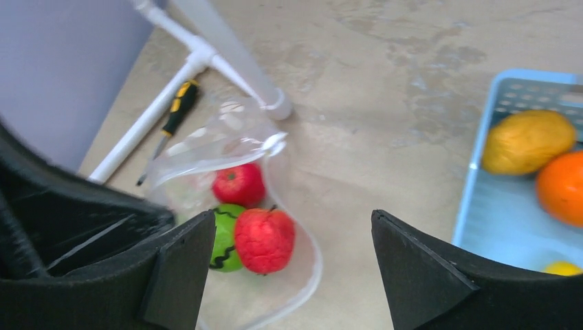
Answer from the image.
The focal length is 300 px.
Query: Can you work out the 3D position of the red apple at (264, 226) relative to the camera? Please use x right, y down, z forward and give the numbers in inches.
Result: (-1.2, 2.2, 11.4)
